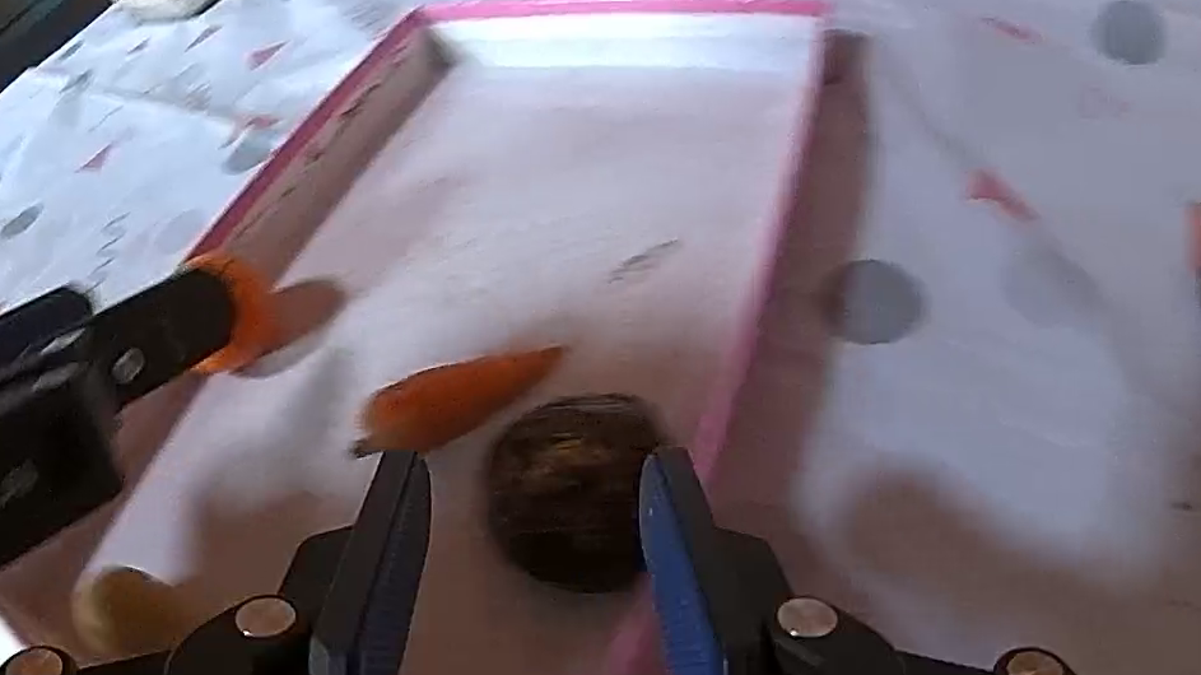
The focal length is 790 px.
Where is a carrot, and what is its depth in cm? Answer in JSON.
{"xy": [461, 395], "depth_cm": 20.2}
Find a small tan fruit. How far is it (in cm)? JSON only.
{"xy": [124, 605], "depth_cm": 17.3}
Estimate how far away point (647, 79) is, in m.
0.298
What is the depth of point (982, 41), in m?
0.255
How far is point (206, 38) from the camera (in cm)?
50.3
